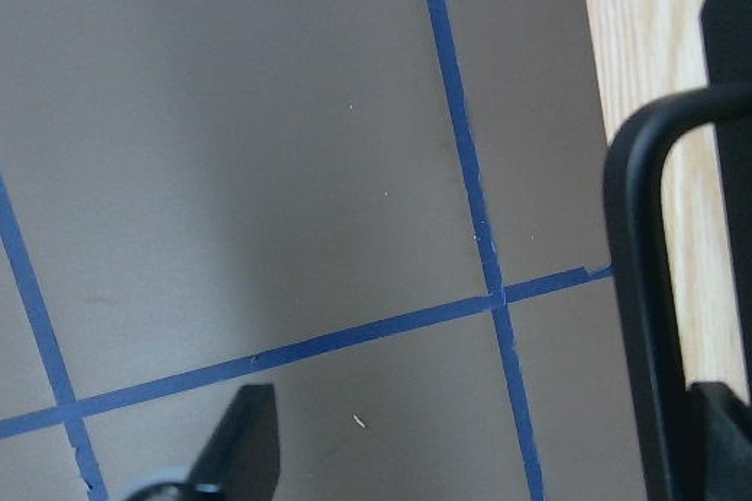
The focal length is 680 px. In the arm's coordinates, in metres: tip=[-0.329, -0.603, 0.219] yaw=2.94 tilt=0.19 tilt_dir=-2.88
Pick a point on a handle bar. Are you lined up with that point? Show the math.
Handle bar: pixel (638, 327)
Going straight down, the gripper lands at: (393, 258)
Error right in the picture ≈ 0.028 m
Error up in the picture ≈ 0.022 m, after correcting for the viewing angle (in raw pixels, the point is below the landing spot)
Picture right, in the arm's axes = (cos(yaw), sin(yaw)) = (cos(2.94), sin(2.94)) = (-0.980, 0.200)
Picture up, in the arm's axes = (-sin(yaw), cos(yaw)) = (-0.200, -0.980)
Move = error right × picture right + error up × picture up = 0.028 × (-0.980, 0.200) + 0.022 × (-0.200, -0.980) = (-0.032, -0.016) m
New position = tip + move = (-0.329, -0.603) + (-0.032, -0.016) = (-0.361, -0.619) m
Length of the move = √((-0.032)² + (-0.016)²) = 0.036 m
Lined up (within 0.02 m)? 0.036 ≥ 0.02, so no
